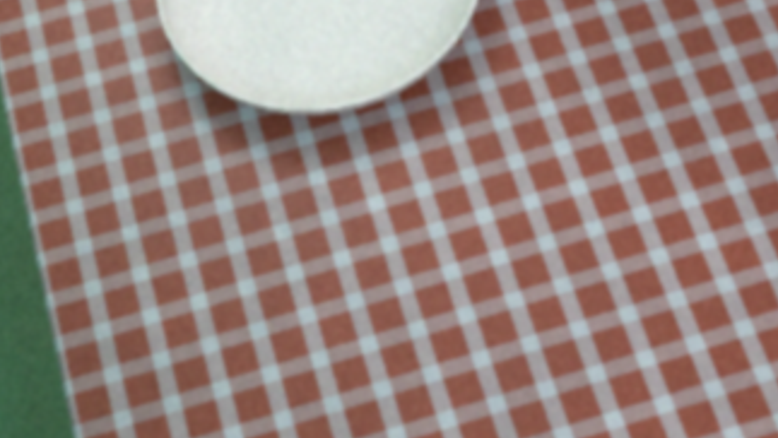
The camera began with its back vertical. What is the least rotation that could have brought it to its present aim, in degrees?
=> 61
